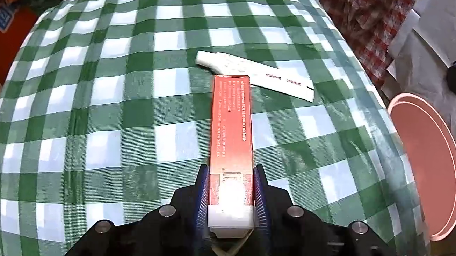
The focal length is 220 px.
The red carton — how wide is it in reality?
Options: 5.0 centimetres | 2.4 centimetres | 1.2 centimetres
2.4 centimetres
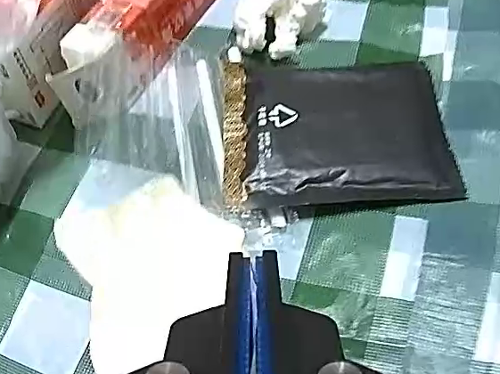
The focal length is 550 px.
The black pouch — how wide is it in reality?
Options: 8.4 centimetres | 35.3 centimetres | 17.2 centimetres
8.4 centimetres
